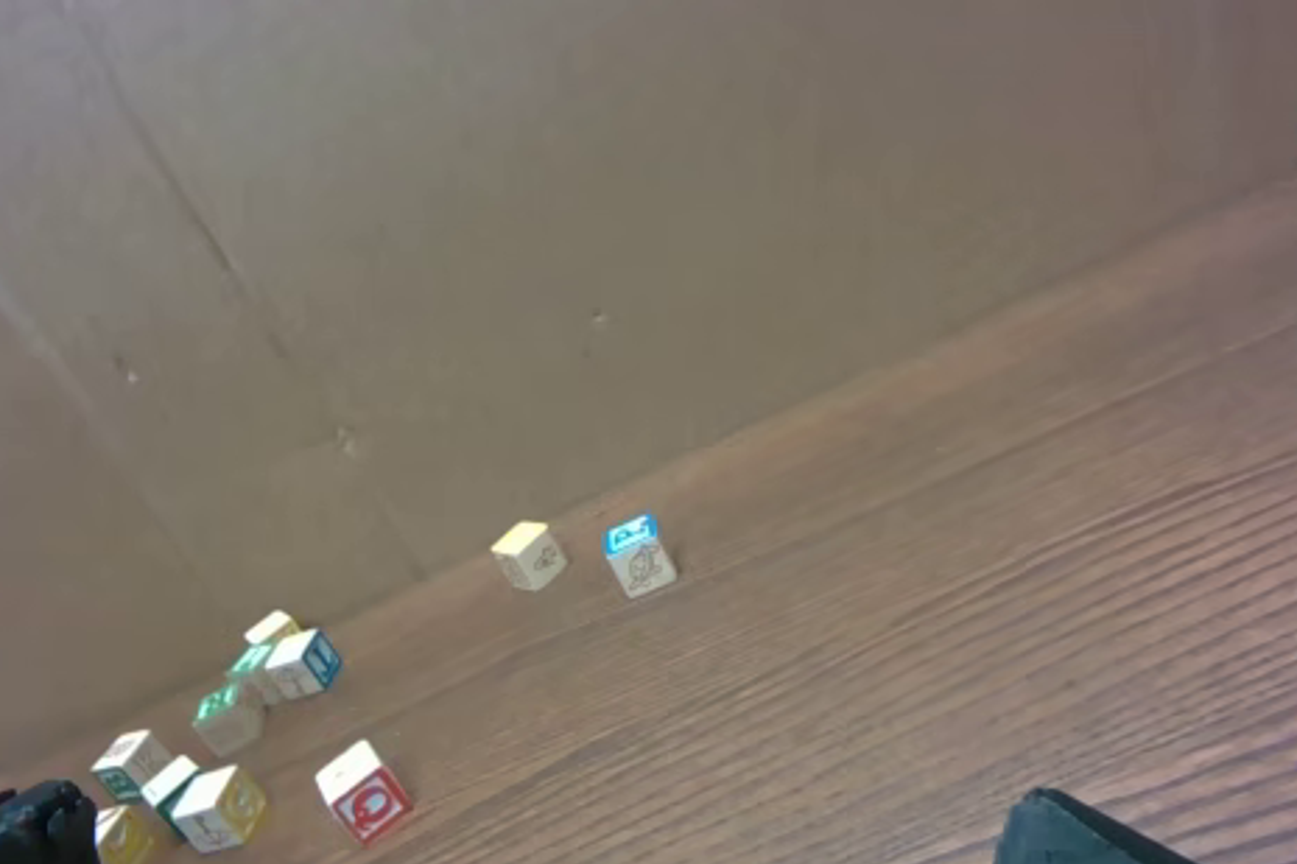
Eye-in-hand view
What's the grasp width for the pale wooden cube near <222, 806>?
0.04 meters
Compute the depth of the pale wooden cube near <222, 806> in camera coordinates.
0.47 meters
